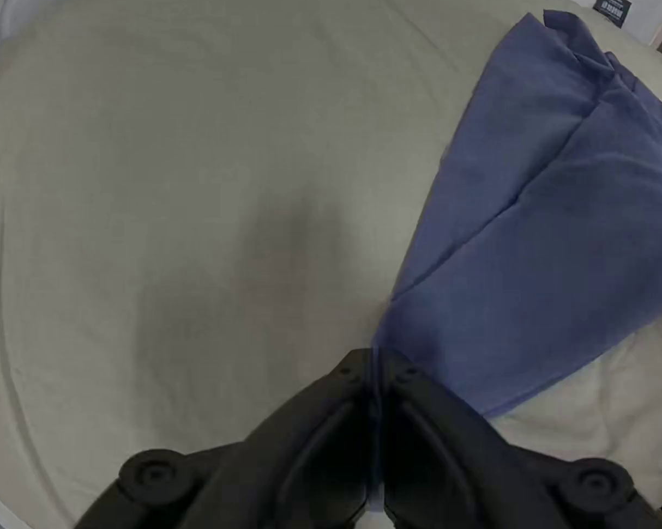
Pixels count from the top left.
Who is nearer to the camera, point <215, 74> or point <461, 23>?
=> point <215, 74>
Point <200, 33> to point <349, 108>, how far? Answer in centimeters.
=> 17.8
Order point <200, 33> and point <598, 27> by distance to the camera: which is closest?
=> point <200, 33>
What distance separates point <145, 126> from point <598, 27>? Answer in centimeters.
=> 95.5
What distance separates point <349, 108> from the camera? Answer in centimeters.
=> 17.7
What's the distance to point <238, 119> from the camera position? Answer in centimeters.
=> 17.1
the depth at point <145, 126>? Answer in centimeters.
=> 17.0
